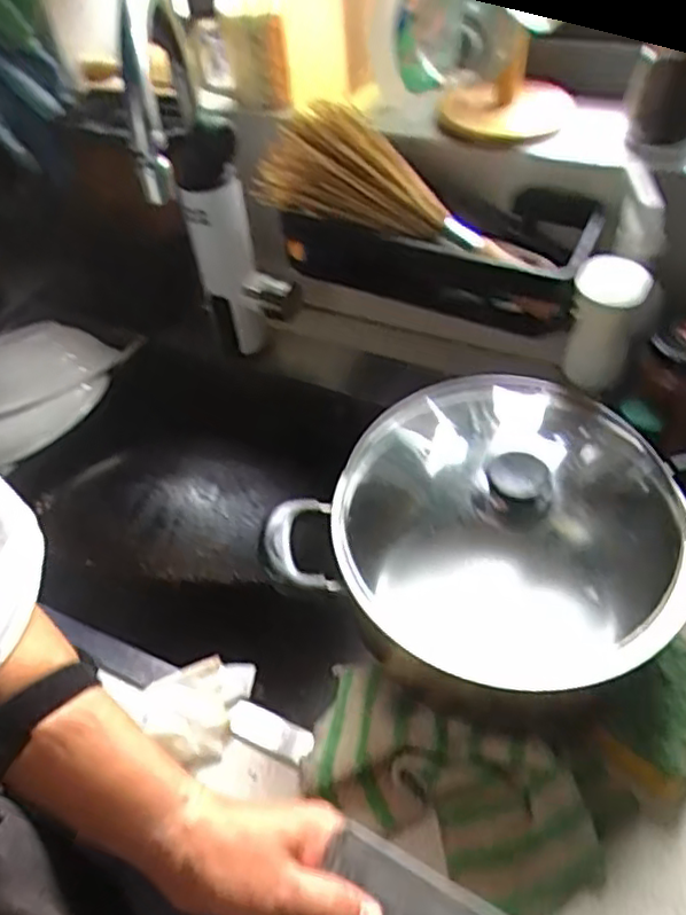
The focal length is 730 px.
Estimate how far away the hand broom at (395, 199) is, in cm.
67.8
